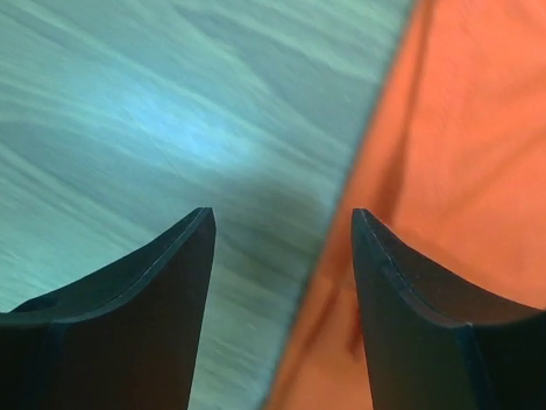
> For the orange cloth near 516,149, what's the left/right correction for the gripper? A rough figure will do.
Right 10 centimetres
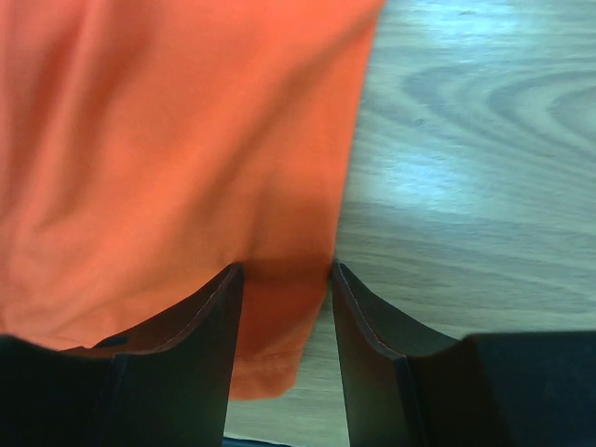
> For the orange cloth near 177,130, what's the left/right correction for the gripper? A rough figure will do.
Left 4 centimetres
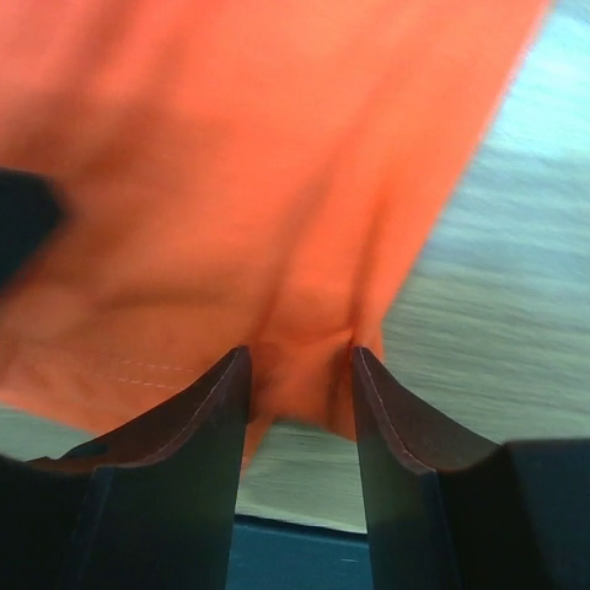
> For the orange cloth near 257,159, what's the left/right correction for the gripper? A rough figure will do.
Left 1 centimetre
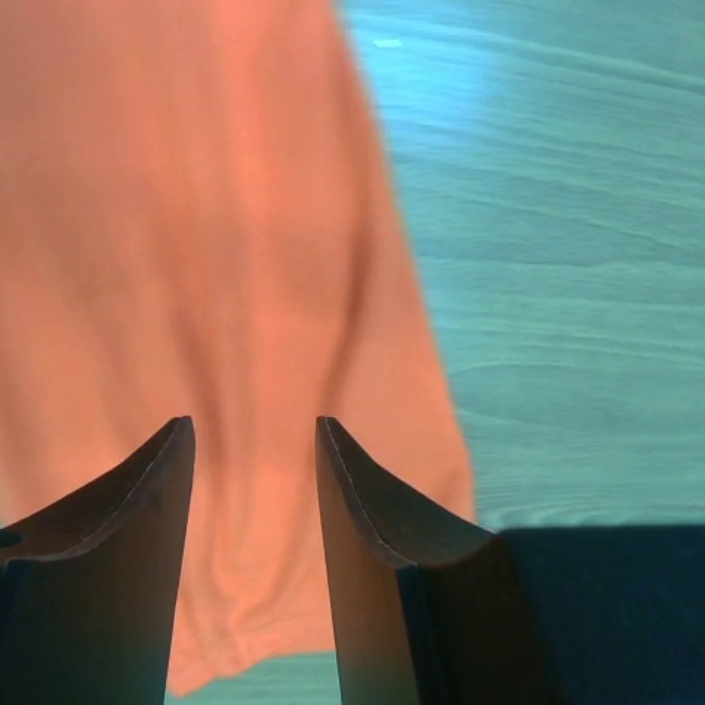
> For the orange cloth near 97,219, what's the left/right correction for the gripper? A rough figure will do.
Left 5 centimetres
